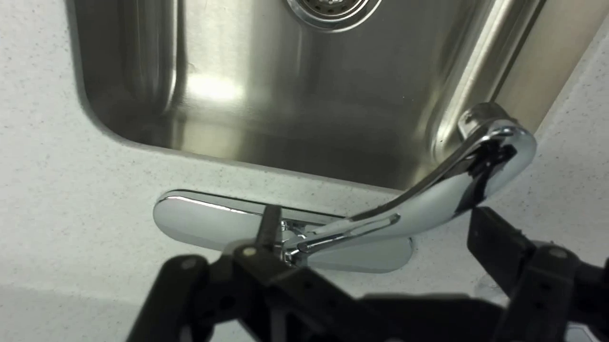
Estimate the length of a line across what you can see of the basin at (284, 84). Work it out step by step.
Real size ≈ 39.4 cm
Opposite edges: (84, 94), (556, 94)
Size in the image = 556 − 84 = 472 px
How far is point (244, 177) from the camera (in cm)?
31.6
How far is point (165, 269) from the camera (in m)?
0.106
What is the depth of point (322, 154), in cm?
43.3
